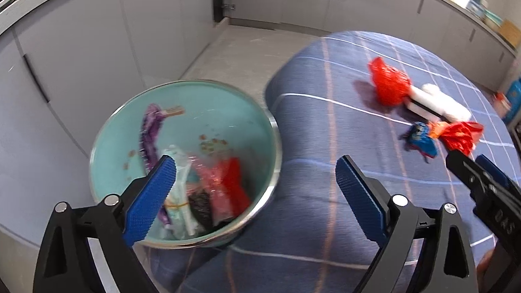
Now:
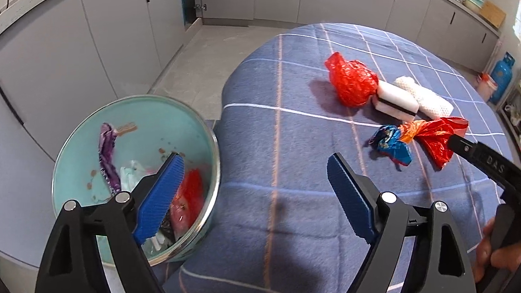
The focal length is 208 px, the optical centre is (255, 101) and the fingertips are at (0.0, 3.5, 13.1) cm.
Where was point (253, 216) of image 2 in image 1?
[319, 189]
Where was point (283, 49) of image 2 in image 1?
[328, 51]
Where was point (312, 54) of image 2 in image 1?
[353, 58]
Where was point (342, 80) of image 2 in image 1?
[383, 81]
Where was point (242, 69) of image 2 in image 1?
[294, 65]
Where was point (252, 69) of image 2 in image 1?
[304, 66]
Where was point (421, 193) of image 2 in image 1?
[444, 184]
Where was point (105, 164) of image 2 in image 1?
[147, 145]
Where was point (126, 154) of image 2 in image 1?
[168, 137]
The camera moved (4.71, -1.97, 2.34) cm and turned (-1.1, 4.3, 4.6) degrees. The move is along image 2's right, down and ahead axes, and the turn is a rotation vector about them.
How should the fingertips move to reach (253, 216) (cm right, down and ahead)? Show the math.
In image 1: (319, 189)
Lens distortion: too large to triangulate
Depth ≈ 13.7 cm
Right of the camera ≈ -0.1 cm
Down from the camera ≈ 8.6 cm
Offset = (right, down, depth) - fingertips = (-0.1, 8.6, 13.7) - (0.0, 3.5, 13.1) = (-0.1, 5.1, 0.6) cm
Is that point where the fingertips would close? no
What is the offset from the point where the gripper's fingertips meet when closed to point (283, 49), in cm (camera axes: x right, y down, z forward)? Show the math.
In image 1: (328, 51)
Lens distortion: too large to triangulate
Depth ≈ 31.6 cm
Right of the camera ≈ 4.4 cm
Down from the camera ≈ -8.1 cm
Offset = (right, down, depth) - fingertips = (4.4, -8.1, 31.6) - (0.0, 3.5, 13.1) = (4.4, -11.6, 18.5) cm
Is that point where the fingertips would close? no
